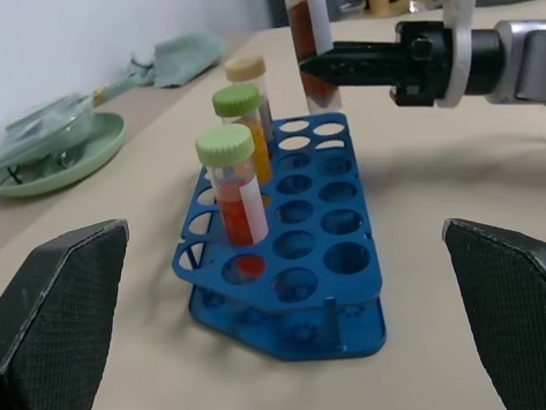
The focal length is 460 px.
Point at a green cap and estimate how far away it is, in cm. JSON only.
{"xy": [224, 147], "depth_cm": 25.9}
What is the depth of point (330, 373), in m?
0.257
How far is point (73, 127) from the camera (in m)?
0.557
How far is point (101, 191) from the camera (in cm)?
51.1
